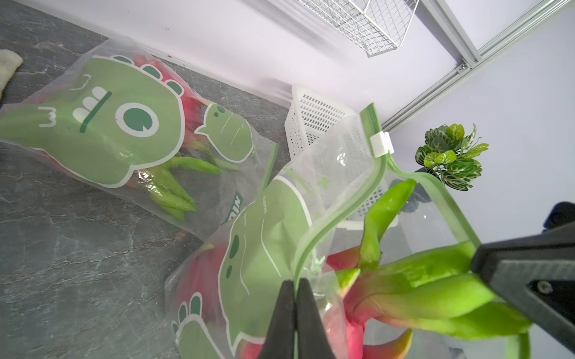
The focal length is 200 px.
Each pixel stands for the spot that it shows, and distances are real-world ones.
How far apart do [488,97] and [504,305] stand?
77.9cm

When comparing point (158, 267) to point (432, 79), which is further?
point (432, 79)

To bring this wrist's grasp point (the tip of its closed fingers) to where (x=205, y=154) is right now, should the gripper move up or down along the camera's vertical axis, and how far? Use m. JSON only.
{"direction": "up", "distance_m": 0.085}

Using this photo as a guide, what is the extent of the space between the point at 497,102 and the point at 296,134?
2.030 ft

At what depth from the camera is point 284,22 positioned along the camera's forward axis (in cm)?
46.7

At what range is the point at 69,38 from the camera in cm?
35.0

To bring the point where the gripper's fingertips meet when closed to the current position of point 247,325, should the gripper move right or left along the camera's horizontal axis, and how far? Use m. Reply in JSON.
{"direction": "left", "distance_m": 0.023}

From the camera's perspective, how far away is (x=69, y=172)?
235mm

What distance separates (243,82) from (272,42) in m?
0.131

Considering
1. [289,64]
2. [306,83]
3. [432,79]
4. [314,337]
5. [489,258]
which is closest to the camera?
[314,337]

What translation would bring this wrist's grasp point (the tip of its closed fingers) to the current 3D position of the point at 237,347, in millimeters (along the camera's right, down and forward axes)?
(-30, 39, 18)

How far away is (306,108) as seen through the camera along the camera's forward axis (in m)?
0.566

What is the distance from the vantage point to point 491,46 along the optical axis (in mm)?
605

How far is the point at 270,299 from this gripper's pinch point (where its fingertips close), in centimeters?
1.7

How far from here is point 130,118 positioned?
255 mm

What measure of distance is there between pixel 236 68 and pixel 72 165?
0.414m

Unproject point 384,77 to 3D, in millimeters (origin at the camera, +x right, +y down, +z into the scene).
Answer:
(308, -303, 656)

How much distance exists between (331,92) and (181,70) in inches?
17.28

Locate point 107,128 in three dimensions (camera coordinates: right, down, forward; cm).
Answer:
(-21.6, -5.3, 23.7)

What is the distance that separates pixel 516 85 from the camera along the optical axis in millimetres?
573

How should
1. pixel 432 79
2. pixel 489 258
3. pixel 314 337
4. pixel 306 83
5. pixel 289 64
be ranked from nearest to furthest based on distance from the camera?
pixel 314 337
pixel 489 258
pixel 289 64
pixel 306 83
pixel 432 79

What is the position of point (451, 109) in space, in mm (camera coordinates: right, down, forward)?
(549, -216, 688)

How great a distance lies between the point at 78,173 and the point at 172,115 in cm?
12.3

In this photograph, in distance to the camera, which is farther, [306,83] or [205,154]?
[306,83]

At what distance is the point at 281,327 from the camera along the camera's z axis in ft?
0.223

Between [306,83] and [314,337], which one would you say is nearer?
[314,337]

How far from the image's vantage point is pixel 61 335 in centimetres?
21.4
